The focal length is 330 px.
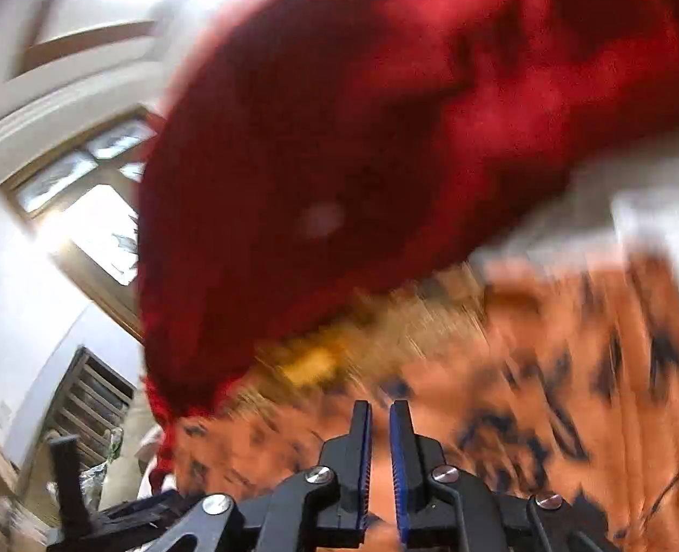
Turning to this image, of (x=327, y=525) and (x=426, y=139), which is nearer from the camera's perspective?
(x=327, y=525)

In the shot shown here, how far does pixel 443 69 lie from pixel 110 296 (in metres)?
2.999

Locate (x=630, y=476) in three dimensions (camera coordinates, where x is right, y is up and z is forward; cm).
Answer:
(10.0, -6.6, 6.5)

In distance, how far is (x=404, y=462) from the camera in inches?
3.11

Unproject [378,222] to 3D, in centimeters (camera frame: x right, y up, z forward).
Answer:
(3.4, 4.7, 28.9)

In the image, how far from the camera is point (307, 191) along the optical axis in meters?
0.333

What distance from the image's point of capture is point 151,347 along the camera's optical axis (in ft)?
1.770

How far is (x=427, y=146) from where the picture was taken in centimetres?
26.4

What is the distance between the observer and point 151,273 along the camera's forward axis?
57.2cm

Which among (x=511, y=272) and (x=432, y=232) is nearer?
(x=511, y=272)

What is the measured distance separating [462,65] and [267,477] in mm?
395

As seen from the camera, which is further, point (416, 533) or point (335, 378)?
point (335, 378)

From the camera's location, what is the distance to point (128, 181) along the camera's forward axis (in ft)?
9.586

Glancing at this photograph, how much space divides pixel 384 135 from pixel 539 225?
15.8 centimetres

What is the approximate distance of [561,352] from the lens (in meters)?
0.128

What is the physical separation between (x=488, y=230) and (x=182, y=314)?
467 mm

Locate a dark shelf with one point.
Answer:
[90,406]

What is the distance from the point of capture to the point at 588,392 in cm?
10.0
